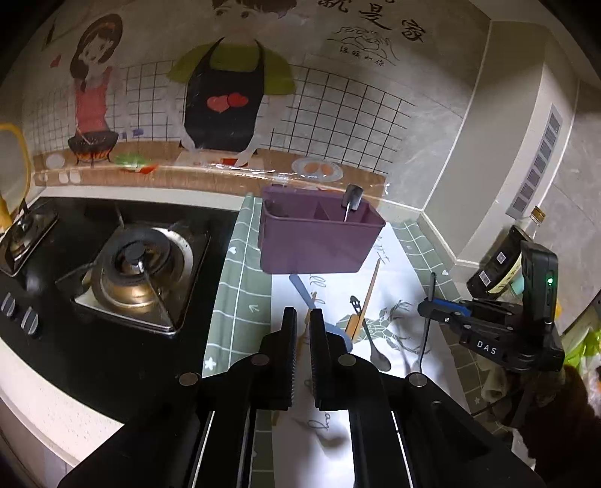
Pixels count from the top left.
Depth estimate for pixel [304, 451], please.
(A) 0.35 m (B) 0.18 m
(B)
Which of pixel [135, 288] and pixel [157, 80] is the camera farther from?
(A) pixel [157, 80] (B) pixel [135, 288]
(A)
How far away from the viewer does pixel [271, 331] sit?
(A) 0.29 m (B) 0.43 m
(A)
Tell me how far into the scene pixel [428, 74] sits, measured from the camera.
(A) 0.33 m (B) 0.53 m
(A)
